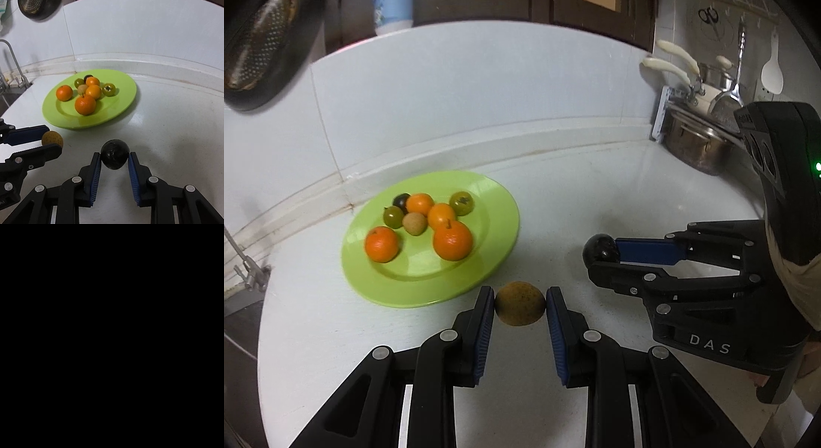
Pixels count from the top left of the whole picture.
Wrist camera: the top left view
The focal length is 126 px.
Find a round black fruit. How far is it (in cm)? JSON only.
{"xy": [115, 157], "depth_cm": 10.9}
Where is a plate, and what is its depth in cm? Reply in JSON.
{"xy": [124, 98], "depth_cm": 24.2}
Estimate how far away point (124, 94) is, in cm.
25.4
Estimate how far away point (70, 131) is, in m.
0.218
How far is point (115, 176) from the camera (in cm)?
15.7
